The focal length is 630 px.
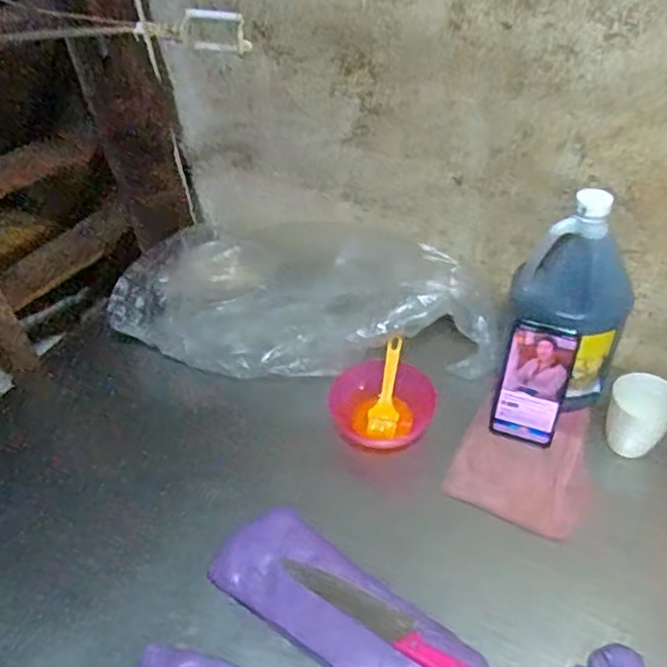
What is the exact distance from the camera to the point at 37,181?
1.075 meters

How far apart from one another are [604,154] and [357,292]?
16.54 inches

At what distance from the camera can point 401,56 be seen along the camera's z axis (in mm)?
816

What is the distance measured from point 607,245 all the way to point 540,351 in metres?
0.146

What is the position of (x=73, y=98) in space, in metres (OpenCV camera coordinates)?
(-0.421, -0.380, 1.012)

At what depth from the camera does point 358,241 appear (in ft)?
3.322

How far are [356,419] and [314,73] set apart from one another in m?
0.497

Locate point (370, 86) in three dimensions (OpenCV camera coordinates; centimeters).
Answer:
(5.1, -34.2, 86.7)

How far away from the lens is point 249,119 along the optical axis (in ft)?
3.352

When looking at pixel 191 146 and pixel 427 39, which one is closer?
pixel 427 39

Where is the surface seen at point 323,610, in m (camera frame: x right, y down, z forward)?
(-0.010, 0.295, 0.666)

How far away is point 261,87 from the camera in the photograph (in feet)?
3.148

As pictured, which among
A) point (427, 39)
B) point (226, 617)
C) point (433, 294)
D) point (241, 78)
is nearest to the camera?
point (226, 617)

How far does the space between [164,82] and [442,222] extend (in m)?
0.527

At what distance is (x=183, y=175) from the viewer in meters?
1.164

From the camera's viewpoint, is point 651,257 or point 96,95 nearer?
point 651,257

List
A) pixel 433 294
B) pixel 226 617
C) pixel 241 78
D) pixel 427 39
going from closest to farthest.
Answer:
1. pixel 226 617
2. pixel 427 39
3. pixel 433 294
4. pixel 241 78

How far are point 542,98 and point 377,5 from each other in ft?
0.780

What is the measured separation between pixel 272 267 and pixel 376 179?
235 mm

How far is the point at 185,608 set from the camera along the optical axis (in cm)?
67.5

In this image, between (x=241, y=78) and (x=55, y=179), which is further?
(x=55, y=179)

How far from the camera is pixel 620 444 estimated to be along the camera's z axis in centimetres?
79.2

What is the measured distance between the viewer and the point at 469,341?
923mm
